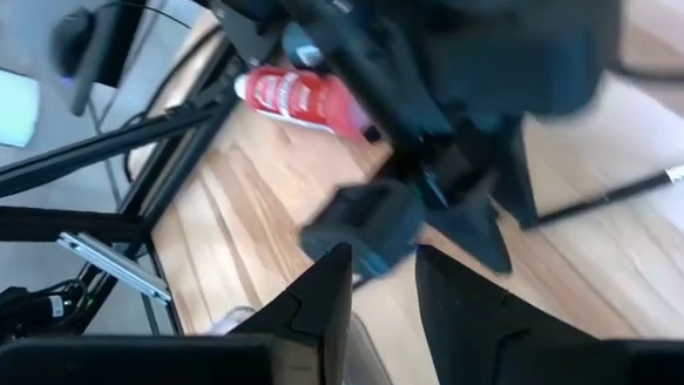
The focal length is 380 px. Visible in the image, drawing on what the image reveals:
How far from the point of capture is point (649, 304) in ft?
0.686

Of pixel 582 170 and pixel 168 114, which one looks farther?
pixel 168 114

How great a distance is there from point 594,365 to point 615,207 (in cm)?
23.1

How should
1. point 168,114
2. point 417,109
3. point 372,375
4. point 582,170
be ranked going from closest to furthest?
1. point 417,109
2. point 582,170
3. point 372,375
4. point 168,114

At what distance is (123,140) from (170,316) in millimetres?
233

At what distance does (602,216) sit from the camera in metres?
0.228

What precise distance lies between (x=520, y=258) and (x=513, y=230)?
0.019m

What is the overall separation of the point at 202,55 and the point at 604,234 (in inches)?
19.71

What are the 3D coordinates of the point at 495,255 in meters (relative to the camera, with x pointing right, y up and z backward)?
(0.081, -0.033, -0.199)

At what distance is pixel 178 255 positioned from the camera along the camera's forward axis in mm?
505

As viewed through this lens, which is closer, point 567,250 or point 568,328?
point 568,328

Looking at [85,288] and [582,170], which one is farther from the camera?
[85,288]

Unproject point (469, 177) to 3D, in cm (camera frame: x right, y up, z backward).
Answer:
(5.8, 0.7, -17.1)

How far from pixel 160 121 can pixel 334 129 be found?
23.3cm

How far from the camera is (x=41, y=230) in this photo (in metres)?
0.457

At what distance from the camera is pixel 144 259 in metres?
0.552

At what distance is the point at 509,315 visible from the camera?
65mm

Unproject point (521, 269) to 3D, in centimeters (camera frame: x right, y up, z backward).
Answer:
(12.0, -5.1, -25.2)

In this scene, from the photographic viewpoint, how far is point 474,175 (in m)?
0.173

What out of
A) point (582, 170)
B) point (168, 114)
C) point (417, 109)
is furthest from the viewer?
point (168, 114)

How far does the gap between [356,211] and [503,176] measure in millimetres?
87

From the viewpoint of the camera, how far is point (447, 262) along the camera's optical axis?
0.299 feet

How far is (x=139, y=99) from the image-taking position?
2.043 feet
